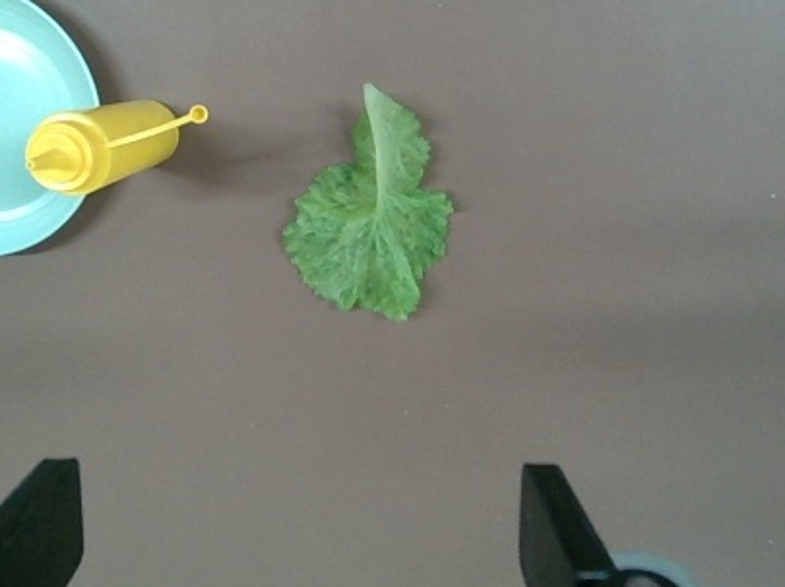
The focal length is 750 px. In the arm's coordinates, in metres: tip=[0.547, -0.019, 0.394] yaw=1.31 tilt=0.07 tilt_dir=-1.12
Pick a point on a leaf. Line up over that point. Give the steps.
Leaf: at (367, 233)
Where the gripper would land: (366, 204)
Gap right in the picture ~ 0.001 m
Gap up in the picture ~ -0.022 m
Picture right, in the arm's axes = (cos(yaw), sin(yaw)) = (cos(1.31), sin(1.31)) = (0.258, 0.966)
Picture up, in the arm's axes = (-sin(yaw), cos(yaw)) = (-0.966, 0.258)
Move = gap right * picture right + gap up * picture up = 0.001 * (0.258, 0.966) + (-0.022) * (-0.966, 0.258) = (0.022, -0.005) m
Target = tip + move = (0.547, -0.019) + (0.022, -0.005) = (0.569, -0.024) m
Distance to move = sqrt(0.022**2 + (-0.005)**2) = 0.023 m
Lined up before moving (within 0.02 m)? 0.023 >= 0.02, so no
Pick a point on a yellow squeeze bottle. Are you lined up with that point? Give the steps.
Yellow squeeze bottle: at (78, 152)
Where the gripper would land: (366, 204)
Gap right in the picture ~ -0.150 m
Gap up in the picture ~ 0.052 m
Picture right, in the arm's axes = (cos(yaw), sin(yaw)) = (cos(1.31), sin(1.31)) = (0.258, 0.966)
Picture up, in the arm's axes = (-sin(yaw), cos(yaw)) = (-0.966, 0.258)
Move = gap right * picture right + gap up * picture up = -0.150 * (0.258, 0.966) + 0.052 * (-0.966, 0.258) = (-0.089, -0.131) m
Target = tip + move = (0.547, -0.019) + (-0.089, -0.131) = (0.458, -0.150) m
Distance to move = sqrt((-0.089)**2 + (-0.131)**2) = 0.158 m
Lined up (within 0.02 m)? 0.158 >= 0.02, so no
